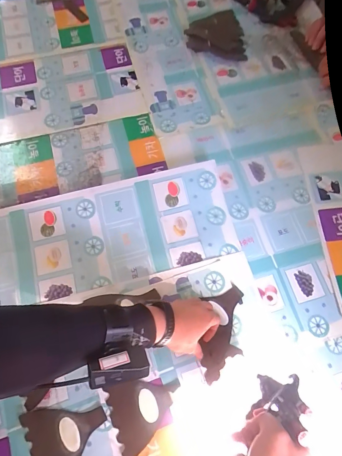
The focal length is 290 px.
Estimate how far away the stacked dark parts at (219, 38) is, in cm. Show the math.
Endpoints: (184, 33), (244, 33)
Actual size ≈ 14.3 cm
Size in pixels = 244 - 184 = 60 px
Depth = focal length * actual size / size in pixels = 290 * 14.3 / 60 = 69.1 cm
